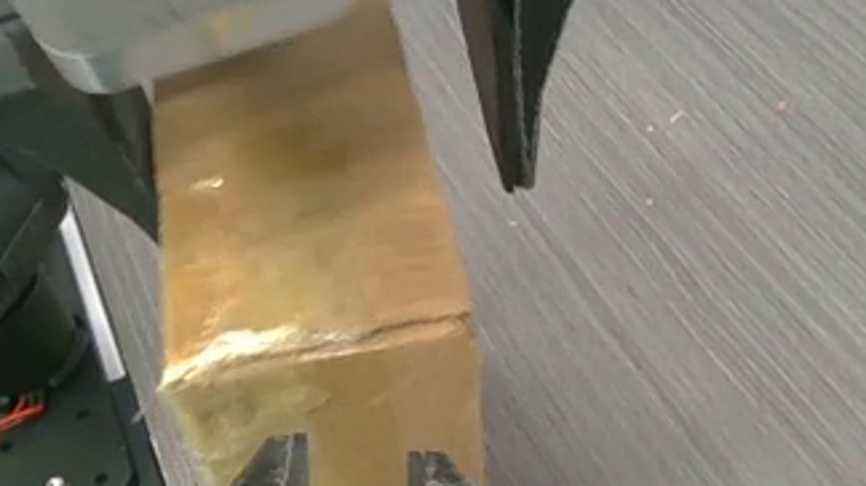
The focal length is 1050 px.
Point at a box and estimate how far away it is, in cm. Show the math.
Position in the image: (314, 276)
Edge pixels: (164, 255), (447, 210)
Apparent span = sqrt((447 - 164)^2 + (255 - 210)^2) = 287 px
Actual span ≈ 6.1 cm
Distance from the camera = focal length * actual span / apparent span = 1050 * 6.1 / 287 = 22.3 cm
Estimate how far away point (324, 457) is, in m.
0.231
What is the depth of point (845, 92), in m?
0.586
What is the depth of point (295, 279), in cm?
21.4
